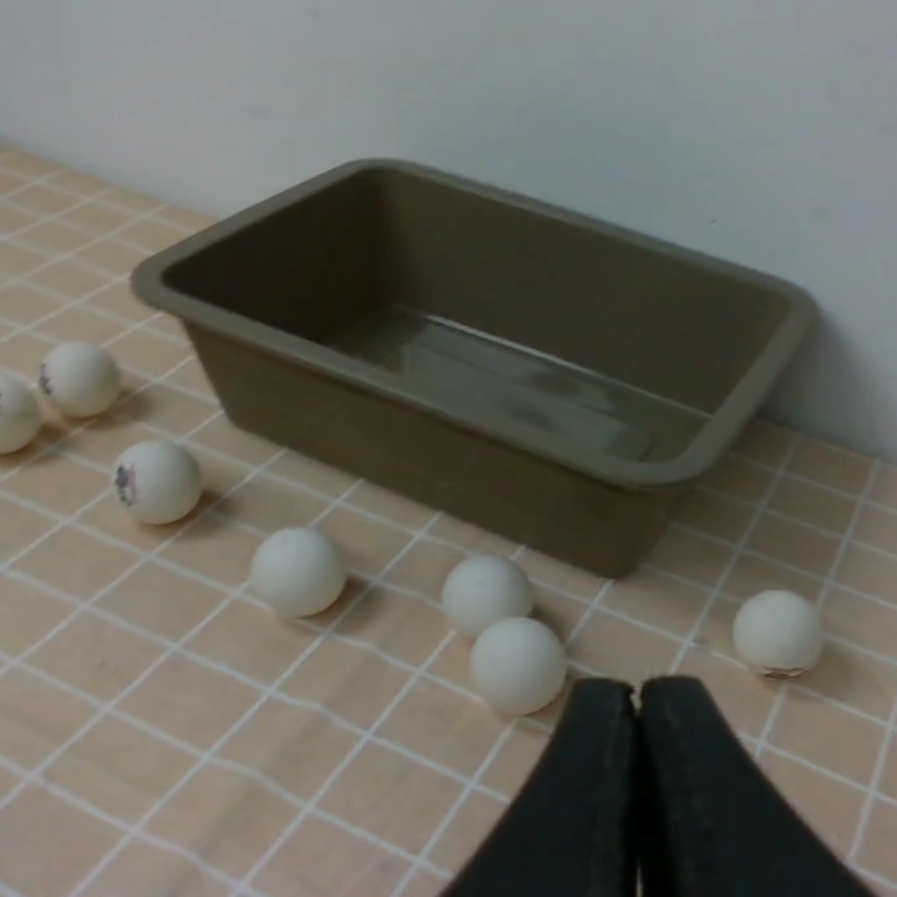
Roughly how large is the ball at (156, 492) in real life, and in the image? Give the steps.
Physical size ~ 3.9 cm
Opposite edges: (156, 440), (156, 523)
Size in the image = 523 - 440 = 83 px
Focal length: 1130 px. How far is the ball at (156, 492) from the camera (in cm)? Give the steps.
Depth = focal length * physical size / size in the image = 1130 * 3.9 / 83 = 53.1 cm
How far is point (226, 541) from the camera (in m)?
0.540
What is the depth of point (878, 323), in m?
0.632
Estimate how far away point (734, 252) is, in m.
0.649
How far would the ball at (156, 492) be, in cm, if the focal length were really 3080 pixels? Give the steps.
Depth = focal length * physical size / size in the image = 3080 * 3.9 / 83 = 144.7 cm
